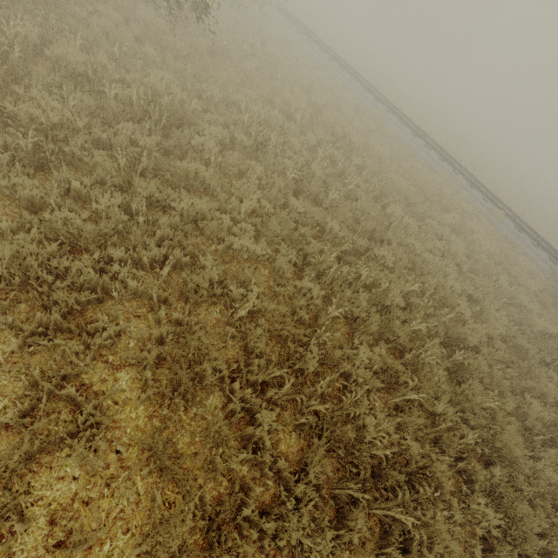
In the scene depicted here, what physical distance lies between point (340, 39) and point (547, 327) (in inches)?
1301

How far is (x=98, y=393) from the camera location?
3.05m

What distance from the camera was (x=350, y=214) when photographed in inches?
299

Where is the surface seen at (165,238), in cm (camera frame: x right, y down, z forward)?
(-178, -63, 436)

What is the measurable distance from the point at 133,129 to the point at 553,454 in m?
10.6

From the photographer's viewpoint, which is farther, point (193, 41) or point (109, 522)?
point (193, 41)

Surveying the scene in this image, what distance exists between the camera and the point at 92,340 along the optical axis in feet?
10.1

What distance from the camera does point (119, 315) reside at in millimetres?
3510

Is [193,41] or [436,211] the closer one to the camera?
[193,41]

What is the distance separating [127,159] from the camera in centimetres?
498

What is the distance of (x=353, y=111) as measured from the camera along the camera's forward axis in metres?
13.5

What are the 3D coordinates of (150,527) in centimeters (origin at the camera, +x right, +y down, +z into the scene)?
(-118, 228, 255)

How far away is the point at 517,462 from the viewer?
4.72 m

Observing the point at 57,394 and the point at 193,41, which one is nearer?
the point at 57,394

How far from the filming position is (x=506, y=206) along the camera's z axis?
51.9 feet

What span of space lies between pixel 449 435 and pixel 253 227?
4638mm

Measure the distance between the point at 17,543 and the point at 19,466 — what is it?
1.84ft

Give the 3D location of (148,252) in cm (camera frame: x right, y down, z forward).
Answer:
(-184, -38, 394)

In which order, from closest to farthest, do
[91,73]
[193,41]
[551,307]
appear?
[91,73]
[193,41]
[551,307]

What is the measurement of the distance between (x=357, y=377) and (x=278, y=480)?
192 cm

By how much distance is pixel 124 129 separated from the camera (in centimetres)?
511

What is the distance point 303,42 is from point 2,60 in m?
18.9

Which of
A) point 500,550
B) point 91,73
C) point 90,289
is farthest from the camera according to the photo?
point 91,73
